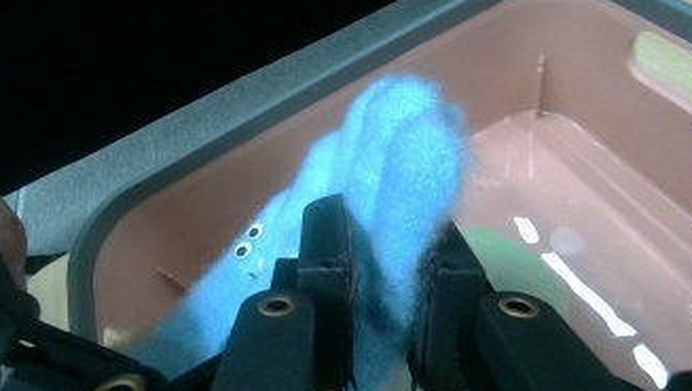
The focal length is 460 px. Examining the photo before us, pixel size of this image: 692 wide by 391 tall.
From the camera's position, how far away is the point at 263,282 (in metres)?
0.115

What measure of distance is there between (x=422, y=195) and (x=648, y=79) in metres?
0.180

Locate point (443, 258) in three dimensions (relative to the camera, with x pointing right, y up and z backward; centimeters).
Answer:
(1.6, -1.1, -7.9)

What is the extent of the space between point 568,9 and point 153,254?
234 mm

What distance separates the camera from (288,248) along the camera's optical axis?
0.387ft

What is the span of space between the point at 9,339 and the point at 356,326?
60 millimetres

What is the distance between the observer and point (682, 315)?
19.7 cm

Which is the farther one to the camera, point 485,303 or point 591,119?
point 591,119

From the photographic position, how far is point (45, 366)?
74 millimetres

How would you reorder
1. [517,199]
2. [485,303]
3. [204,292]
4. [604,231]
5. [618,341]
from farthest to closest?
[517,199] → [604,231] → [618,341] → [204,292] → [485,303]

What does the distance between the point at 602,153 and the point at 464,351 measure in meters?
0.215

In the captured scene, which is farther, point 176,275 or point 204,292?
point 176,275

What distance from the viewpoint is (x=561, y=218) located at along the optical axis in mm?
236

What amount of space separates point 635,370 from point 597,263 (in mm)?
50

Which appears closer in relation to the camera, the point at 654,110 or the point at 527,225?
the point at 654,110

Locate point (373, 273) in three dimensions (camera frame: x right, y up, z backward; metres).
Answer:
(0.005, -0.015, -0.087)

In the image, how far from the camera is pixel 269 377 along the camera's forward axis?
5.4 centimetres

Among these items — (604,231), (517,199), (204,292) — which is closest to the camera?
(204,292)

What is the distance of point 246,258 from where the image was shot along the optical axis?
0.123m

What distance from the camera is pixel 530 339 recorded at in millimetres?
64

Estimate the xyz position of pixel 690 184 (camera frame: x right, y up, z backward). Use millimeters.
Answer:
(154, 4, -211)

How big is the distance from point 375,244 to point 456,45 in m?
0.174

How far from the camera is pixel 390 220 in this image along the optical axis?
86mm
